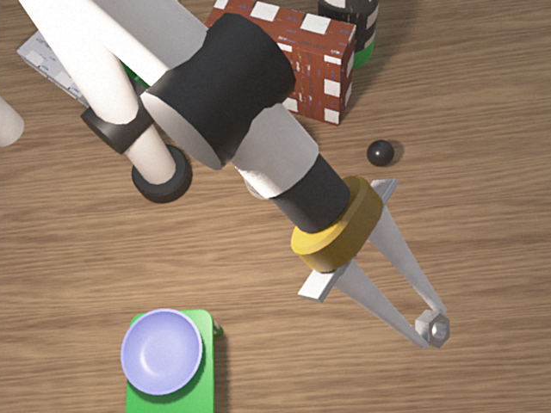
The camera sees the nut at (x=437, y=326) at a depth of 434 millimeters.
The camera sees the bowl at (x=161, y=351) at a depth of 603 millimeters.
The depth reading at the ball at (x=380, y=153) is 730 millimeters.
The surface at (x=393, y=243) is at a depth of 392 millimeters.
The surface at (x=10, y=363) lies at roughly 704 millimeters from the camera.
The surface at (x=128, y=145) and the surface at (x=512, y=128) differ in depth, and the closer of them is the surface at (x=128, y=145).
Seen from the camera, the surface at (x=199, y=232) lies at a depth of 751 millimeters.
